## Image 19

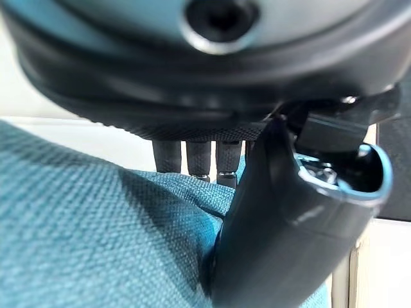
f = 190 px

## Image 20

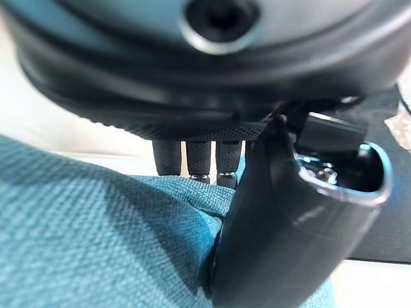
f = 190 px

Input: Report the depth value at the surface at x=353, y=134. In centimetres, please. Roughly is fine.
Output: Close to 6 centimeters.
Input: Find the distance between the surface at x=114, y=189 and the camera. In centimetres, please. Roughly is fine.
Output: Estimated at 6 centimeters.
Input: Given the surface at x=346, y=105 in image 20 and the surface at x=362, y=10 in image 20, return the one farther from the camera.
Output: Farther: the surface at x=346, y=105 in image 20
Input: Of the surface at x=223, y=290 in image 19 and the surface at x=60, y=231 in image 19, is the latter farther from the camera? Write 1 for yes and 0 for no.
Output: 0
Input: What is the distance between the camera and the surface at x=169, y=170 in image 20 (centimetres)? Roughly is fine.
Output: Depth: 14 centimeters.
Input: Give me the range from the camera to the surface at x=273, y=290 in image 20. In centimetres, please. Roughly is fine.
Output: The depth is 7 centimeters.
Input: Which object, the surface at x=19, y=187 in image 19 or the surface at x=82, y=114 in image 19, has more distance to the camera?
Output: Probably the surface at x=82, y=114 in image 19.
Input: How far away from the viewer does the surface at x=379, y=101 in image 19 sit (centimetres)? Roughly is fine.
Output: Depth: 6 centimeters.
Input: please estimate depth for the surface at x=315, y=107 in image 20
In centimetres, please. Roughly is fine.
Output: Its depth is about 6 centimeters.
